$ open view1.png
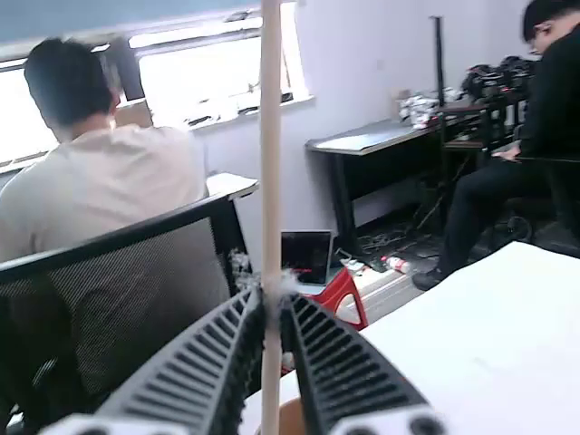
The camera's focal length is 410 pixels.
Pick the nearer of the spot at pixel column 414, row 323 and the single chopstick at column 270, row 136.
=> the single chopstick at column 270, row 136
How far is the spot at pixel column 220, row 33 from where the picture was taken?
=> 2.13 metres
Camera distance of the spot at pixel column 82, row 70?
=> 0.81 metres
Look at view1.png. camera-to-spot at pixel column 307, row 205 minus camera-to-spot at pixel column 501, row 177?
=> 0.80 metres
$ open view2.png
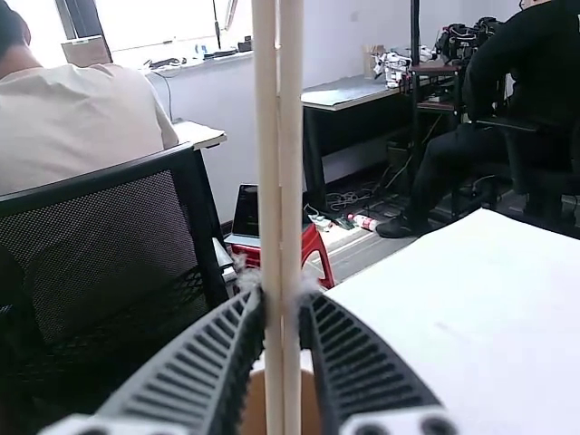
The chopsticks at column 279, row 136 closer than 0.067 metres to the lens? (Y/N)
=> N
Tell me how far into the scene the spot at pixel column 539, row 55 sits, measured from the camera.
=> 1.32 metres
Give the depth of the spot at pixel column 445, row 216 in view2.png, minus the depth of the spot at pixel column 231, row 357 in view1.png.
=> 2.03 metres
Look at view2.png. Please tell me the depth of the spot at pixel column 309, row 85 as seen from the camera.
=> 2.36 metres
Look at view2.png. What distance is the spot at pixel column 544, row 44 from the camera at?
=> 1.29 metres
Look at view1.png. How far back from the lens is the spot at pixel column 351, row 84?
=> 2.43 metres
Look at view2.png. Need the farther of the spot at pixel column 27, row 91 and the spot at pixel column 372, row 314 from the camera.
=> the spot at pixel column 27, row 91
